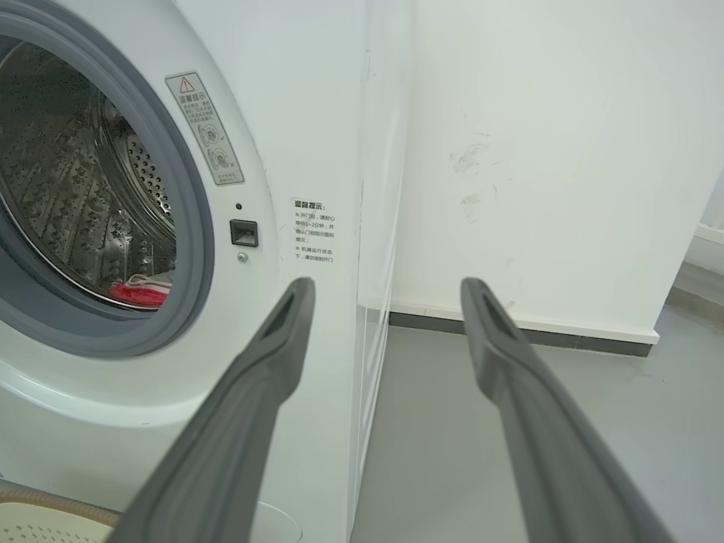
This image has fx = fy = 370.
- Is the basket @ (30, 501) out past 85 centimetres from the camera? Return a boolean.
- false
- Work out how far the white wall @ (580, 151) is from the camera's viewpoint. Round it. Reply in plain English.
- Roughly 77 centimetres from the viewpoint.
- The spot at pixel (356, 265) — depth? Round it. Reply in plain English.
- Estimated at 29 centimetres.
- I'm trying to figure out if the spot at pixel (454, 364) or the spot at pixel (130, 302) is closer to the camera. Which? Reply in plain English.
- I'd say the spot at pixel (130, 302).
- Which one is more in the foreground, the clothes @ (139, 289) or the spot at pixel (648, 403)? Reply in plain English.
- The closer one is the clothes @ (139, 289).
